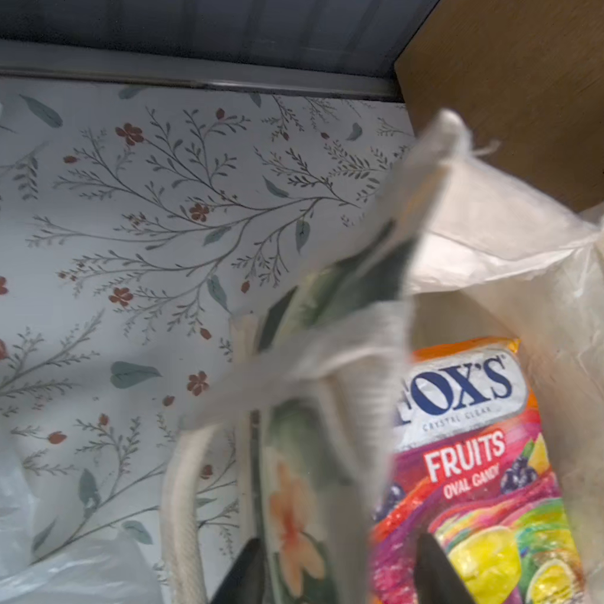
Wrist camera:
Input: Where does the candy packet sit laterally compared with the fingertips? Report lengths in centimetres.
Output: Right: 6.0 centimetres
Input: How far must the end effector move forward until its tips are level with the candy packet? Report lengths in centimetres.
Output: About 6.3 centimetres
